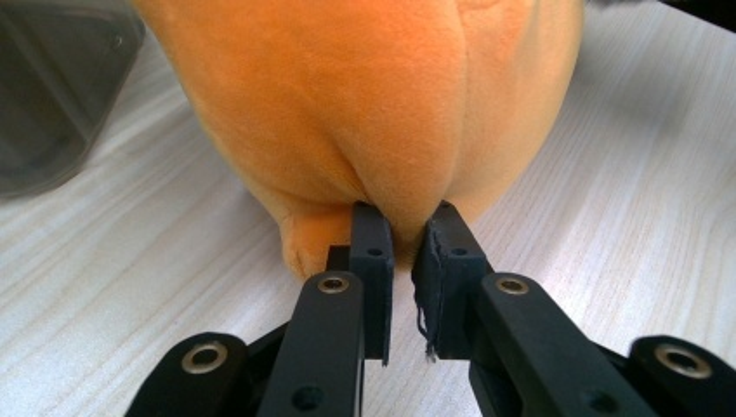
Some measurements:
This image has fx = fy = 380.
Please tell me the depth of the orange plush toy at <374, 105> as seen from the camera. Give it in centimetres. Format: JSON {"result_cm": 7.2}
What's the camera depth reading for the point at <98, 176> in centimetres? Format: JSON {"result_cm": 15.2}
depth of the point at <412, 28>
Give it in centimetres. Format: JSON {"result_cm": 6.6}
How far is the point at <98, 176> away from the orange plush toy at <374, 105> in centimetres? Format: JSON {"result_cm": 13.7}
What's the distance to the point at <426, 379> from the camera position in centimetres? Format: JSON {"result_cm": 12.6}
